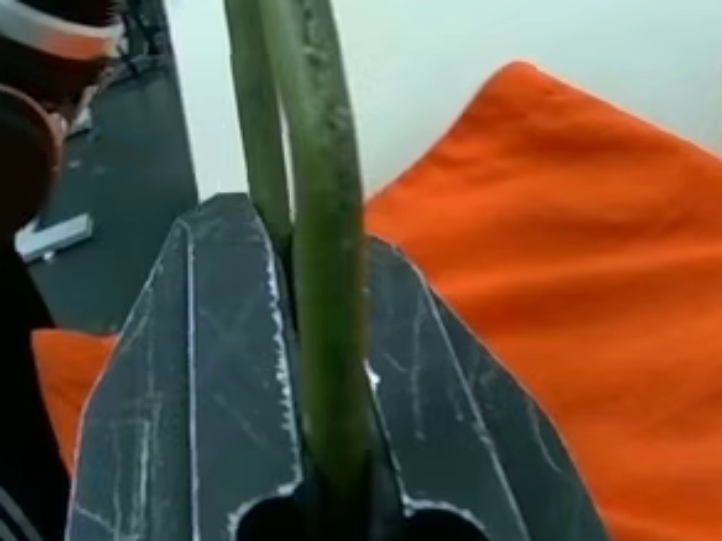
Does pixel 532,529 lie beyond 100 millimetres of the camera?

No.

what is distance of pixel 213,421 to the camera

Its depth is about 63 millimetres.

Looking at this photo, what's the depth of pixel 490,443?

Pixel 490,443 sits about 67 millimetres away.

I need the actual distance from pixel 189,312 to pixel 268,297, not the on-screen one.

My estimate is 6 millimetres.

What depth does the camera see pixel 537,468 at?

About 67 millimetres.

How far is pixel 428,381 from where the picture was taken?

It's about 70 millimetres away.

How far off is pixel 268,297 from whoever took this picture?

Pixel 268,297 sits about 73 millimetres away.

